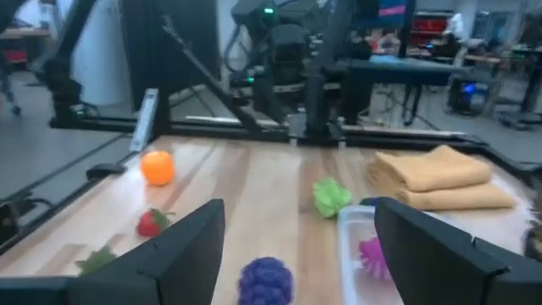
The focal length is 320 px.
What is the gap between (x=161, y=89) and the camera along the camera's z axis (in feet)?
2.338

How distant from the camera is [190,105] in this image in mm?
805

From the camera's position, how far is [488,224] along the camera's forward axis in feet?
1.439

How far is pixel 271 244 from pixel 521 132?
4.487 meters

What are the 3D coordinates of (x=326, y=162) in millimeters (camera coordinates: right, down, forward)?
(109, 20, 627)

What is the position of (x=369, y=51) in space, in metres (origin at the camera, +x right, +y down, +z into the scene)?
(0.344, -0.353, 1.112)

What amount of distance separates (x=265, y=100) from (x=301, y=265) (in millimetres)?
247

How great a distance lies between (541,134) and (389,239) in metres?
4.800

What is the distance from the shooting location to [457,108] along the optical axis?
14.805ft

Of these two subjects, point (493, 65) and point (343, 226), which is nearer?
point (343, 226)

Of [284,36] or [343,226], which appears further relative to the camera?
[284,36]

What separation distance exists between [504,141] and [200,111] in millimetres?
3777

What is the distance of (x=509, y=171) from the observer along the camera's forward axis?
0.610 metres

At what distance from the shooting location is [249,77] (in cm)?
47.3

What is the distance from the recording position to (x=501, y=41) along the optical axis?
426.6 centimetres

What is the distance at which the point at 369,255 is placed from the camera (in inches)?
12.52

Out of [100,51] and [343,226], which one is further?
[100,51]

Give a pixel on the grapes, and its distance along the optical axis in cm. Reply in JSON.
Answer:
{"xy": [267, 289], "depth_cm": 26.0}
